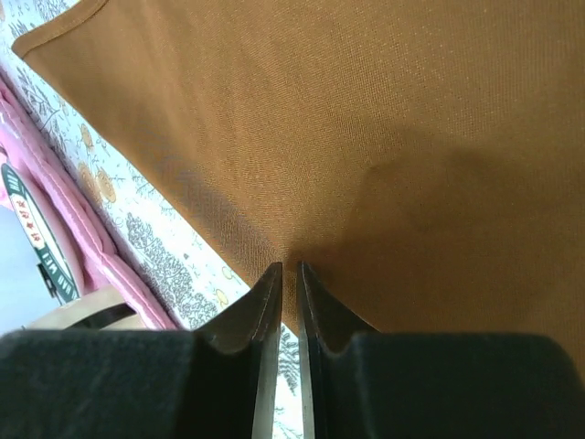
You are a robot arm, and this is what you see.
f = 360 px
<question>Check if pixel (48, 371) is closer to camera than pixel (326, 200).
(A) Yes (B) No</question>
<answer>A</answer>
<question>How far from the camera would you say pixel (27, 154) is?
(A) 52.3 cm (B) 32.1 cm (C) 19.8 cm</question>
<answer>B</answer>
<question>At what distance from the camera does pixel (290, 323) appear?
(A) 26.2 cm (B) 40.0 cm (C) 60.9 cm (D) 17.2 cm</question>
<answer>D</answer>
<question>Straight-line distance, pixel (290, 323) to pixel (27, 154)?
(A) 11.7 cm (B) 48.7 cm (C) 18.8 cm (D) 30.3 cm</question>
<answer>D</answer>
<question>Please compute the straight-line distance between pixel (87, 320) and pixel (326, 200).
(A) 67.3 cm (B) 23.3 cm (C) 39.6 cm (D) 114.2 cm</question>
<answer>B</answer>
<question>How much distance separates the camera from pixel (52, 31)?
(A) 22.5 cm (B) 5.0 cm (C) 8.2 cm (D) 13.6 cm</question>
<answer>A</answer>
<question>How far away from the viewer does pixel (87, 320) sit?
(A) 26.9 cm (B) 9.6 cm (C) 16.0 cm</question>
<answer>A</answer>
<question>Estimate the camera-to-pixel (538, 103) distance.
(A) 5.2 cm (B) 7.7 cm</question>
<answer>B</answer>
